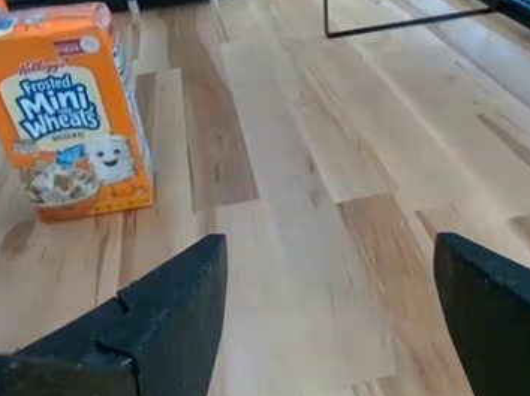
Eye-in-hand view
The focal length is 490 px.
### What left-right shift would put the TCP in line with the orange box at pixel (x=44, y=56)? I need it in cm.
Left 14.1 centimetres.

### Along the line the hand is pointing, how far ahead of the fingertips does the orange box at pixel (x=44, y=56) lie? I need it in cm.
16.2 centimetres.

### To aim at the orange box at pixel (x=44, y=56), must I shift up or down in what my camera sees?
Up.

